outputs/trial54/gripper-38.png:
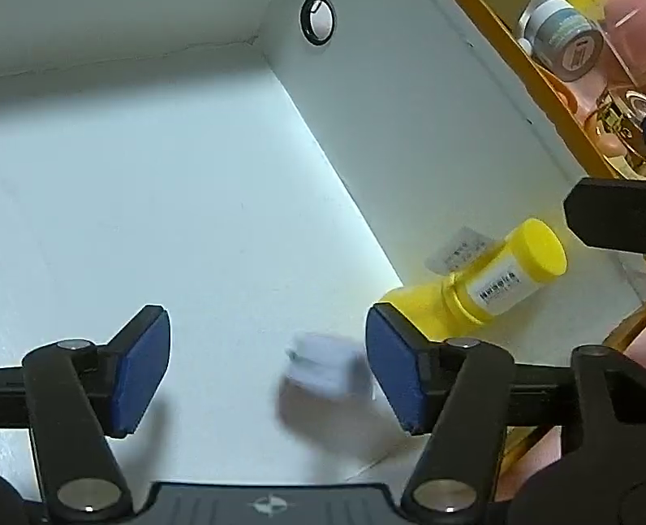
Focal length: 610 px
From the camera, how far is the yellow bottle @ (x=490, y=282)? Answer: approximately 0.200 m
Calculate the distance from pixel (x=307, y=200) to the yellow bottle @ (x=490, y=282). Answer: approximately 0.099 m
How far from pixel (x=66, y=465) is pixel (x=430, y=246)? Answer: approximately 0.200 m
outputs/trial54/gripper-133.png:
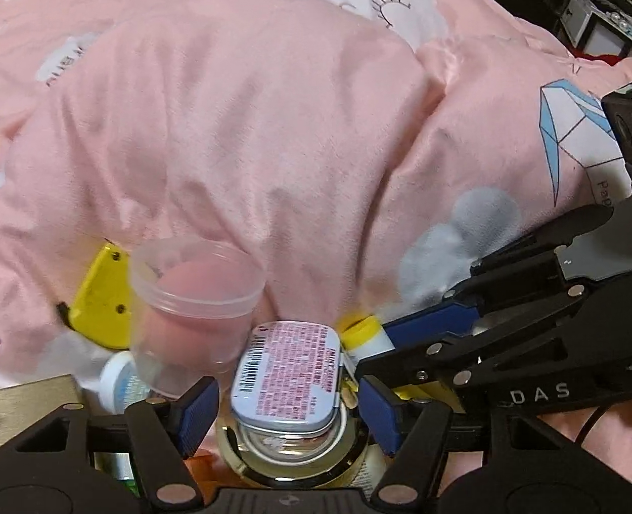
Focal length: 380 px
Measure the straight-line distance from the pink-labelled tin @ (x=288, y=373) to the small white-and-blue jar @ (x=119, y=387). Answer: approximately 0.089 m
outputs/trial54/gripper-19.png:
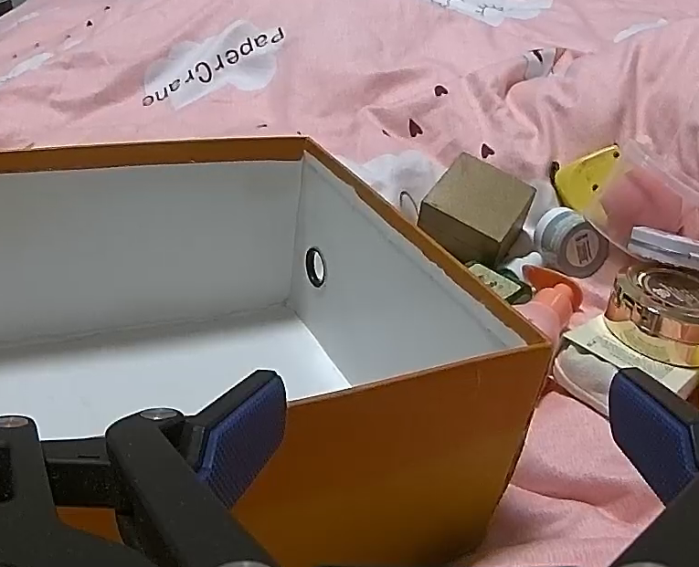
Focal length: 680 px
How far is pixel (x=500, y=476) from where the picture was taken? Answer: approximately 0.262 m
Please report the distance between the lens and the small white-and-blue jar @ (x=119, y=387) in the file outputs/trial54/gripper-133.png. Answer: approximately 0.164 m
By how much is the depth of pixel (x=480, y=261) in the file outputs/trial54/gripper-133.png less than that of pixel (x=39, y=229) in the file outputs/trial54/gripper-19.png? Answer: 0.164 m
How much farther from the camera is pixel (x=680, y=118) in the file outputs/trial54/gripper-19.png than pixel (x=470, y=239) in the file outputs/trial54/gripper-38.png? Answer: 0.192 m
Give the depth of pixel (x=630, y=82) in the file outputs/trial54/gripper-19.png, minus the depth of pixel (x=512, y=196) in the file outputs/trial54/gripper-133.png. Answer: 0.304 m
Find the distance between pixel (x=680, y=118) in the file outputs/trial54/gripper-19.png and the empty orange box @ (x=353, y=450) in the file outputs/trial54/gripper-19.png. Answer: approximately 0.354 m
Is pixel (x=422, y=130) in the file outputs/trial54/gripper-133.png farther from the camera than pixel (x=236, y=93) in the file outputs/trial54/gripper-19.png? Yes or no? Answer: no
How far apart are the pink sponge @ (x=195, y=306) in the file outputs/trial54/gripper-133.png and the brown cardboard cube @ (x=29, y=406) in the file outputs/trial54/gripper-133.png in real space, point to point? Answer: approximately 0.104 m
